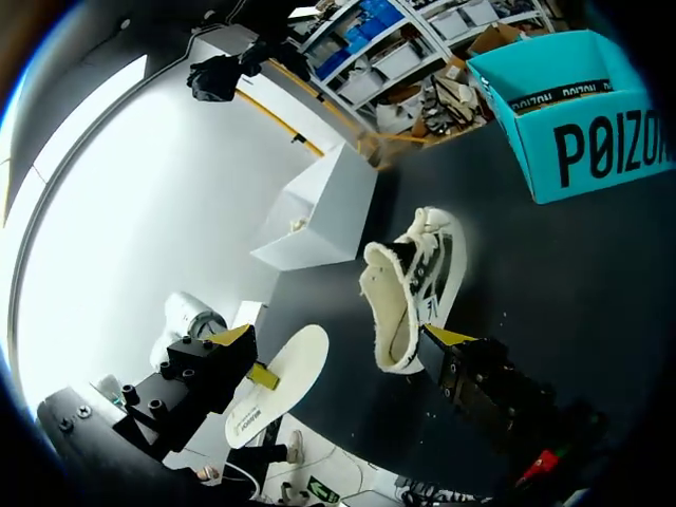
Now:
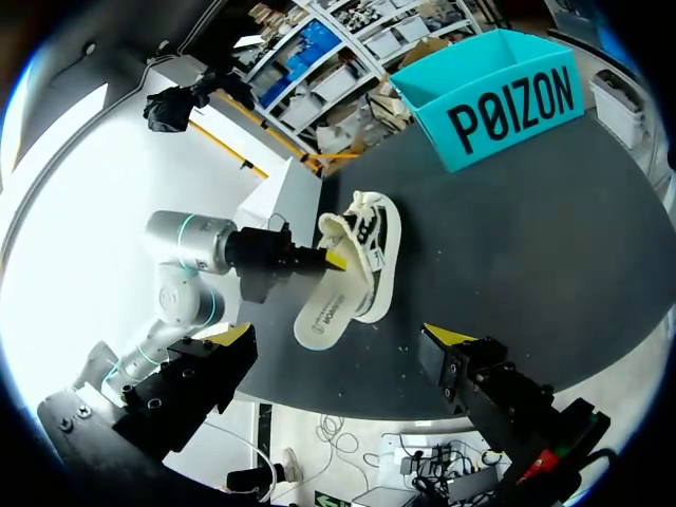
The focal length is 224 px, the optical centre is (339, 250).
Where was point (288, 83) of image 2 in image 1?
[347, 56]
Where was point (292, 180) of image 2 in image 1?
[342, 169]
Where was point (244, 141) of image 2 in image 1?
[297, 113]
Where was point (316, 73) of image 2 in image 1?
[377, 48]
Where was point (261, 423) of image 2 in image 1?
hidden
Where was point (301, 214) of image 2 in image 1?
[350, 210]
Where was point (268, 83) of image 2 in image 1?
[326, 55]
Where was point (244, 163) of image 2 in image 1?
[296, 136]
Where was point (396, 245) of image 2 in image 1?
[455, 288]
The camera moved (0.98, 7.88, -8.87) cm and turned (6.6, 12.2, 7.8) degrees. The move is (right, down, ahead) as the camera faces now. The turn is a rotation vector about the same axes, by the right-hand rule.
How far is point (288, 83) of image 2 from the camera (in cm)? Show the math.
Match in image 1: (347, 56)
Lens distortion: too large to triangulate
Depth ≈ 176.8 cm
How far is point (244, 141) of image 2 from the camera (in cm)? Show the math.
Match in image 1: (297, 113)
Lens distortion: too large to triangulate
Depth ≈ 195.5 cm
